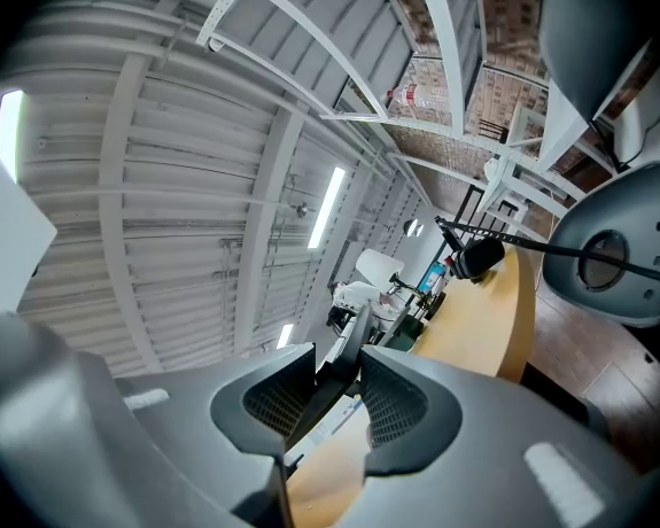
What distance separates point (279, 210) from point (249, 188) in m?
0.507

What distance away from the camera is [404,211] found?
3.856m

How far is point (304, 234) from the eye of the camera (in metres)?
2.818

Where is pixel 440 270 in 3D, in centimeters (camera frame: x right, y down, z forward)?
(122.9, 7.1, 172.4)

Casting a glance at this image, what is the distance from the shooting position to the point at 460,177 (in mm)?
1974

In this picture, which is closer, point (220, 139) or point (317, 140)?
point (220, 139)

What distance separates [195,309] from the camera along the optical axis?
6.597 feet

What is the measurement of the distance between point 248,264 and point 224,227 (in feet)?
1.722

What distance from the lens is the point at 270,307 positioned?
3.083 m

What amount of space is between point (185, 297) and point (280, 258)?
1443mm

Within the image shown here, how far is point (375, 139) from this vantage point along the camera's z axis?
7.752 feet

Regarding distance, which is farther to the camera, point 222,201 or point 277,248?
point 277,248

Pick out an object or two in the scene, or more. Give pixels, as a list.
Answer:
- dark keyboard slab (332,375)

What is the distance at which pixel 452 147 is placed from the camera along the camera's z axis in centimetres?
157.2

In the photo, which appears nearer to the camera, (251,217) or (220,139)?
(220,139)

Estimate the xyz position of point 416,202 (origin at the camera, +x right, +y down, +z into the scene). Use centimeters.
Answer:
(201.0, -145.9, 367.5)

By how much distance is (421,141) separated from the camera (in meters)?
1.849

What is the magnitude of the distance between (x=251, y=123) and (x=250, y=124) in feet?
0.058
